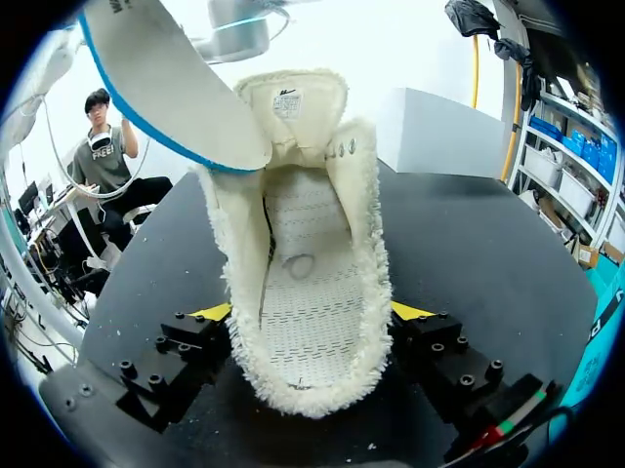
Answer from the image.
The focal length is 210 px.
In terms of depth, which comes first from the camera: pixel <216, 340> or the tongue seen at <294, 101>?
pixel <216, 340>
From the camera, how far is pixel <439, 265> (centimetres)?
~15.0 cm
Q: distance between pixel <235, 399> and the tongue seen at <294, 101> (centimetres)?
~21.0 cm
For this image, determine the depth of pixel <298, 343>. Give it in centimetres.
~9.8 cm
How far does pixel <344, 142> lie from the point of view of this shot (centimetres)?
~12.6 cm
